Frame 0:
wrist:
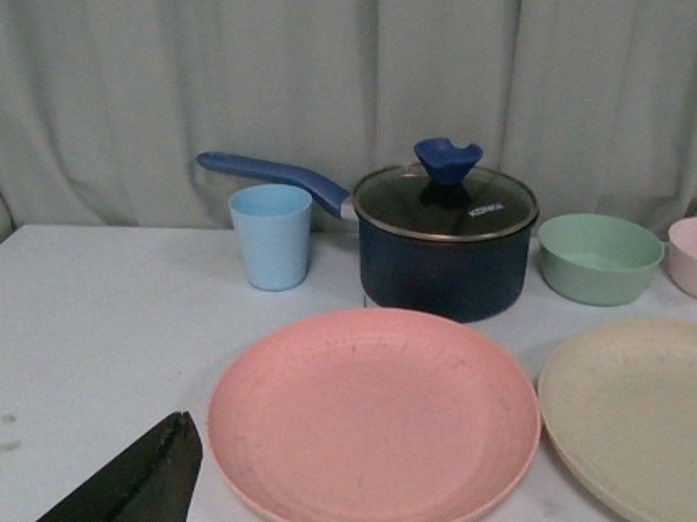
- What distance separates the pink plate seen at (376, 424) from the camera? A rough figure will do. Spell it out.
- forty-six centimetres
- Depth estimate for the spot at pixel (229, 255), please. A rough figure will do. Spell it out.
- seventy centimetres
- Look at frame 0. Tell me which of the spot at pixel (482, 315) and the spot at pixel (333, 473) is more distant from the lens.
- the spot at pixel (482, 315)
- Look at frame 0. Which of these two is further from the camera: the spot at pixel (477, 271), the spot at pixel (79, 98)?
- the spot at pixel (79, 98)
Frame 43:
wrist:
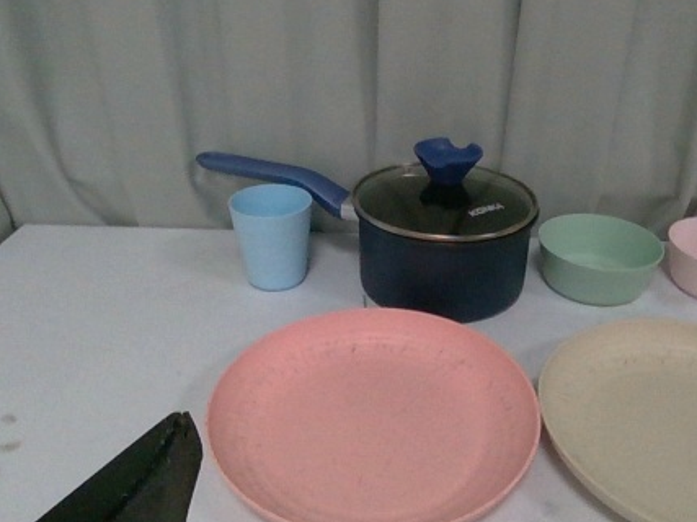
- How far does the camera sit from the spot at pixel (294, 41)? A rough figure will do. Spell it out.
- sixty centimetres
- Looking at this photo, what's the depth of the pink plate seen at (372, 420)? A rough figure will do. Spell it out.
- forty-six centimetres
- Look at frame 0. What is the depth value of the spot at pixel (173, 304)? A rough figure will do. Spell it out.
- sixty-one centimetres
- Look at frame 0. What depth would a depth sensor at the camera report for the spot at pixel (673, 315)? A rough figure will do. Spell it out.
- fifty-eight centimetres
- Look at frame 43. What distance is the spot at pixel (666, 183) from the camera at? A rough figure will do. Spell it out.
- sixty-seven centimetres
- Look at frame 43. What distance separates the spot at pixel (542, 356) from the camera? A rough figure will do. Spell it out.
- fifty-three centimetres
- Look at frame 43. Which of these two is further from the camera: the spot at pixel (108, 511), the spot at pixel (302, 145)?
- the spot at pixel (302, 145)
